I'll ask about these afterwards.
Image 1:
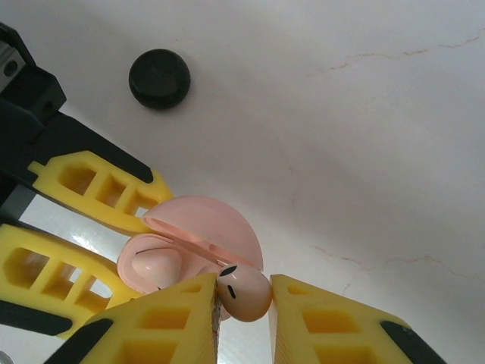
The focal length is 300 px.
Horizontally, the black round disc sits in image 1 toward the left.
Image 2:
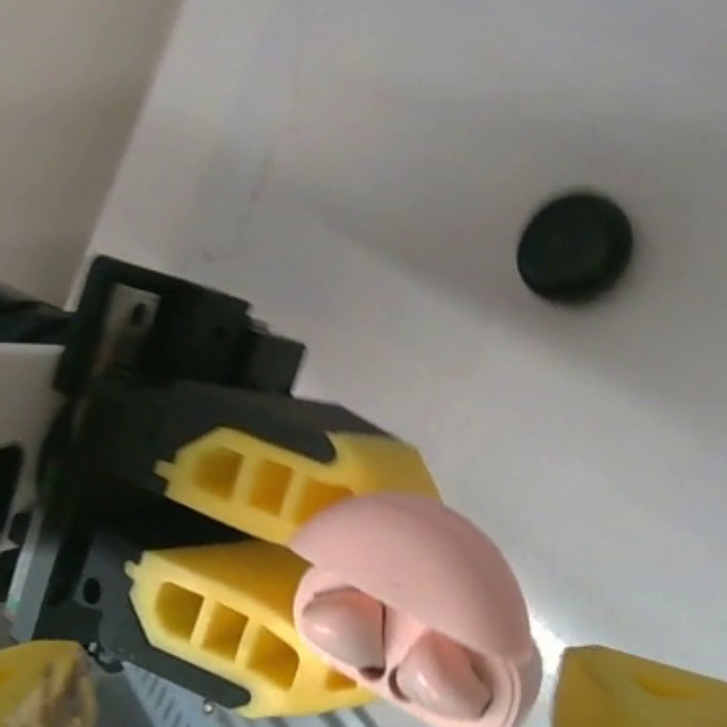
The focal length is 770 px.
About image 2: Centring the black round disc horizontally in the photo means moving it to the left.
